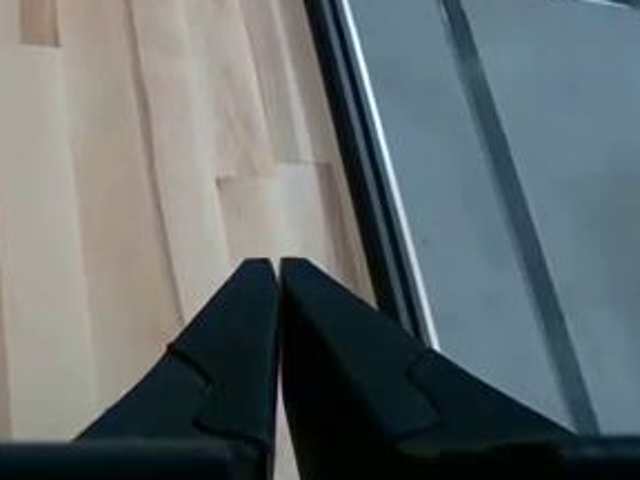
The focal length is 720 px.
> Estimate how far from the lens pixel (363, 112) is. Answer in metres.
I'd estimate 0.495 metres.
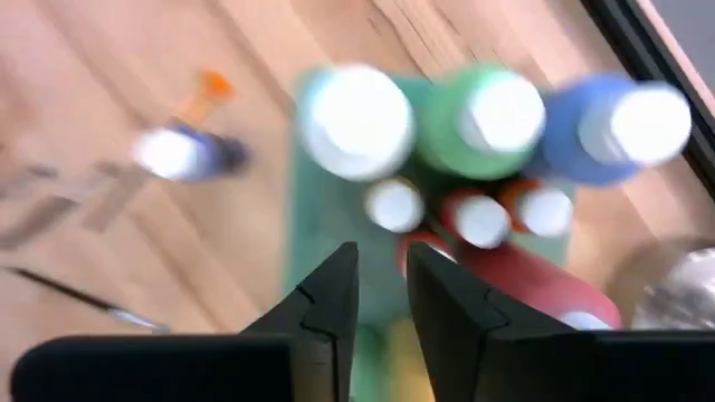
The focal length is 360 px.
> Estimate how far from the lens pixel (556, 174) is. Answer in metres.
I'd estimate 0.166 metres.
